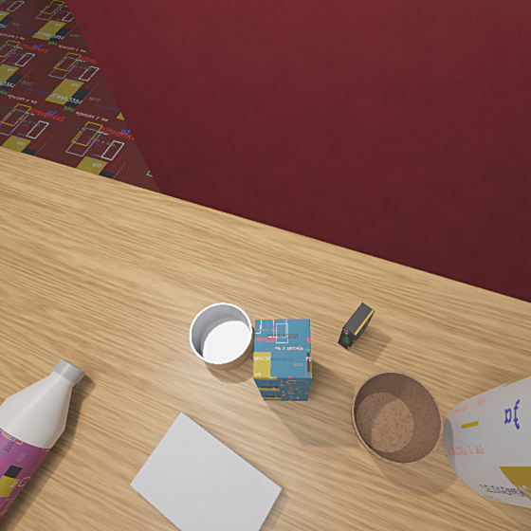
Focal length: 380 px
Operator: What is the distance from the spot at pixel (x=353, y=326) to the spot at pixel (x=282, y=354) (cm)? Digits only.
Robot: 10.3
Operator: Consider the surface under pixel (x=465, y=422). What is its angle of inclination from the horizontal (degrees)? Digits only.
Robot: 90
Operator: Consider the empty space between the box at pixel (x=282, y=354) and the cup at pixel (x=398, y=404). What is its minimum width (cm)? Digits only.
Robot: 3.9
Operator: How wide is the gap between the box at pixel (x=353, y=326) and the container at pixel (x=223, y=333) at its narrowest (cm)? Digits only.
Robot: 9.3
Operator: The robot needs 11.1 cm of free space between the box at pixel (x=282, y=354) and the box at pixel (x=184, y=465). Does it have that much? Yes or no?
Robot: No
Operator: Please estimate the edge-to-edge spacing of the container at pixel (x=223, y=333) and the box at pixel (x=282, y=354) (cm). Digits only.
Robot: 1.3
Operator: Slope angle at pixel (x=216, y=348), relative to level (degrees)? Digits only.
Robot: 0
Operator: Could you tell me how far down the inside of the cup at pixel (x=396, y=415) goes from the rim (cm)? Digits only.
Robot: 5.0
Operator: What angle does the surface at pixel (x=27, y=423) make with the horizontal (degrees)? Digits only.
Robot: 31
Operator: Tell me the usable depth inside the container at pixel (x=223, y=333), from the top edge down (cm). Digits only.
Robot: 3.8
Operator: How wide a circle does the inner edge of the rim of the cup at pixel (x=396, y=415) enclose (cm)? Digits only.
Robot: 7.5
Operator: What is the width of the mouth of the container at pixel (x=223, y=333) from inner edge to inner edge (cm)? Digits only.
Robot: 6.3
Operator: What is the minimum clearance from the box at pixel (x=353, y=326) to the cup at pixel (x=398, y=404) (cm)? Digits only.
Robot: 3.9
